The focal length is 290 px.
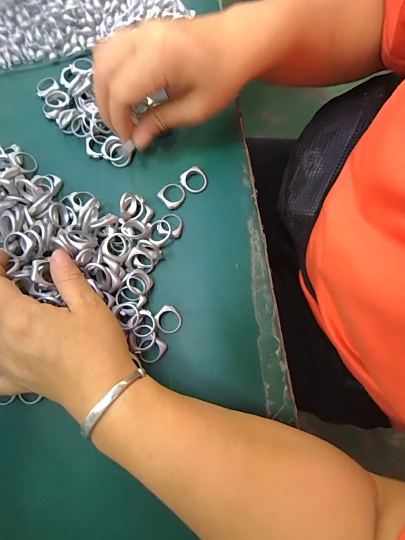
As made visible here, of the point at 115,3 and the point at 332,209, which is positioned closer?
the point at 332,209

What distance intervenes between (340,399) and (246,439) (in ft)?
0.611

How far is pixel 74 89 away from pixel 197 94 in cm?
14.2

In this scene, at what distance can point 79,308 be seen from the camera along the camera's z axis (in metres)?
0.192

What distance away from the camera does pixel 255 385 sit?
0.723 feet

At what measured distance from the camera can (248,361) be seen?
229 millimetres

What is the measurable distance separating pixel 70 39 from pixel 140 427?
1.184ft

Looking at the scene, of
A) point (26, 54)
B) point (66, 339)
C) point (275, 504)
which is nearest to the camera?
point (275, 504)

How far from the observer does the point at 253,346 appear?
0.764ft

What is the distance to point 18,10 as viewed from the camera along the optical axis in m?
0.308

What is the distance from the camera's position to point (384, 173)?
19.5 centimetres

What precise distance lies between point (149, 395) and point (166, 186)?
17.4 centimetres

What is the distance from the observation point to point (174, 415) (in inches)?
6.54

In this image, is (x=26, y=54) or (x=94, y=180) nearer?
(x=94, y=180)

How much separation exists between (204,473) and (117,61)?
26.3cm

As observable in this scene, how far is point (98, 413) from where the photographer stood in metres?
0.163

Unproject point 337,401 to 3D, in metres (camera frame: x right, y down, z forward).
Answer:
(0.146, 0.143, 0.308)

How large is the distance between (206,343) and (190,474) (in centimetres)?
9.5

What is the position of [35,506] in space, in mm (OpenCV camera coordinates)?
(-125, 177, 211)

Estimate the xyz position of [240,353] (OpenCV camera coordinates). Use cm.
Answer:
(3.0, 6.8, 23.1)

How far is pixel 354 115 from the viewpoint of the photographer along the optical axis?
1.021 ft

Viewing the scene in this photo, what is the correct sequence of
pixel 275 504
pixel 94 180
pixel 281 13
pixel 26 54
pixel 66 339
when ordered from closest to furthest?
pixel 275 504 < pixel 66 339 < pixel 281 13 < pixel 94 180 < pixel 26 54

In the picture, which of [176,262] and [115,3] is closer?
[176,262]
